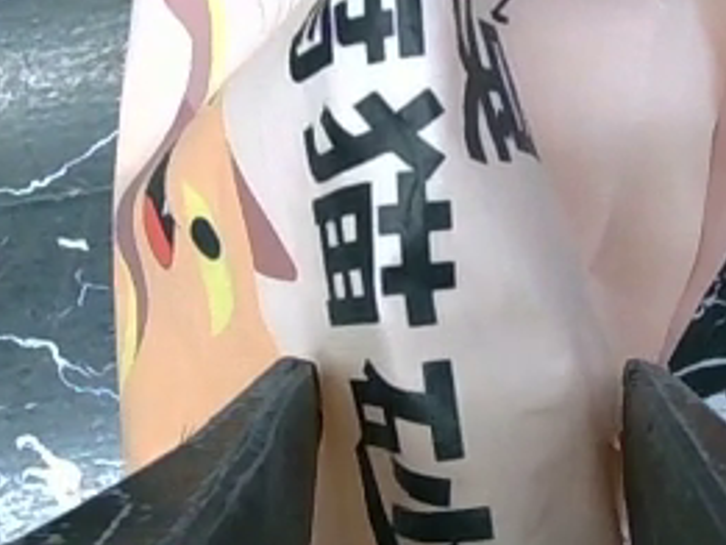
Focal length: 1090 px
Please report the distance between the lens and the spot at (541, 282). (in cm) I'd estimate 12.9 cm.
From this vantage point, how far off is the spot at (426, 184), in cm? About 12.5 cm.
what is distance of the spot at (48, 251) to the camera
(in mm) About 309 mm from the camera.
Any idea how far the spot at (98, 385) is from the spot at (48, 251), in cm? That's roughly 3.9 cm.
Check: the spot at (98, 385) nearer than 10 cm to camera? Nope.
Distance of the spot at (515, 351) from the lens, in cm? Its depth is about 12.6 cm.
